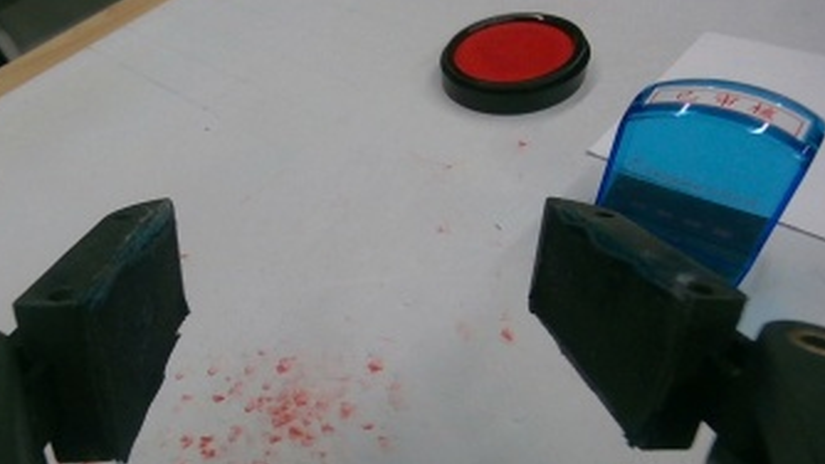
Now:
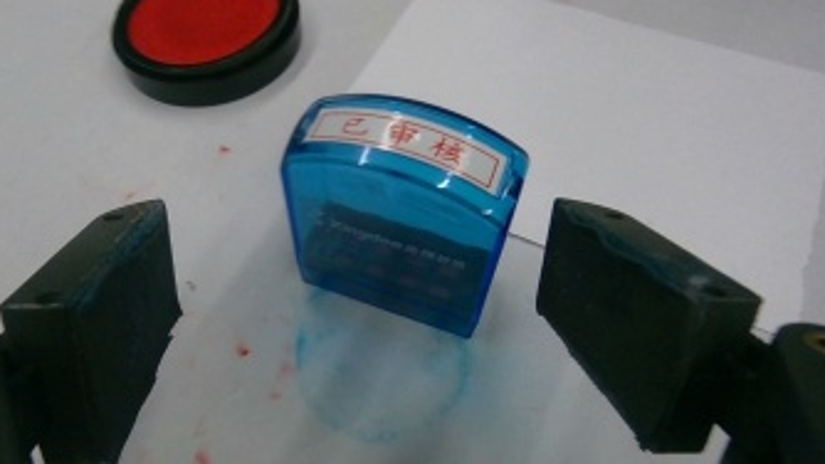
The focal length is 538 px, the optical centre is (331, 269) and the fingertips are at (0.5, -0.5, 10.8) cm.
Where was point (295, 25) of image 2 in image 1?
[586, 63]
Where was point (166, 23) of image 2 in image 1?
[485, 53]
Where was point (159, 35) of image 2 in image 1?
[478, 61]
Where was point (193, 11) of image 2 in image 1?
[504, 47]
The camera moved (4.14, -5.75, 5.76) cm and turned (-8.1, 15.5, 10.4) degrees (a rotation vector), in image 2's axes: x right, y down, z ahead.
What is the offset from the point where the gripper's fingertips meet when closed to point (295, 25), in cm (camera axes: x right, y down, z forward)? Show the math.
Match in image 1: (586, 63)
Lens distortion: small
Without the rotation = (586, 63) rotated by (8.1, -15.5, -10.4) degrees = (390, -40)
Shift in x = 390 - 295 = 95 px
Pixels from centre = 390 - 331 = 59 px
Depth = (focal length * move right - pixels from centre * move ahead) / shift = (538 * 4.14 - 59 * 5.76) / 95 = (2227.32 - 339.84) / 95 = 1887.48 / 95 = 19.9 cm
Right of the camera = (x - centre x) * depth / focal length = (295 - 331) * 19.9 / 538 = -1.3 cm
Down from the camera = (y - centre y) * depth / focal length = (25 - 269) * 19.9 / 538 = -9.0 cm
Offset = (right, down, depth) - fingertips = (-1.3, -9.0, 19.9) - (0.5, -0.5, 10.8) = (-1.8, -8.5, 9.1) cm
Would closing now pinch that exact spot? no
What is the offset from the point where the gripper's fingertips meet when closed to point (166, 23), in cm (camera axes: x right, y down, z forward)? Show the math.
Match in image 1: (485, 53)
Lens distortion: small
Without the rotation = (485, 53) rotated by (8.1, -15.5, -10.4) degrees = (292, -45)
Shift in x = 292 - 166 = 126 px
Pixels from centre = 292 - 331 = -39 px
Depth = (focal length * move right - pixels from centre * move ahead) / shift = (538 * 4.14 - (-39) * 5.76) / 126 = (2227.32 - (-224.64)) / 126 = 2451.96 / 126 = 19.5 cm
Right of the camera = (x - centre x) * depth / focal length = (166 - 331) * 19.5 / 538 = -6.0 cm
Down from the camera = (y - centre y) * depth / focal length = (23 - 269) * 19.5 / 538 = -8.9 cm
Offset = (right, down, depth) - fingertips = (-6.0, -8.9, 19.5) - (0.5, -0.5, 10.8) = (-6.5, -8.4, 8.7) cm
Would closing now pinch that exact spot? no
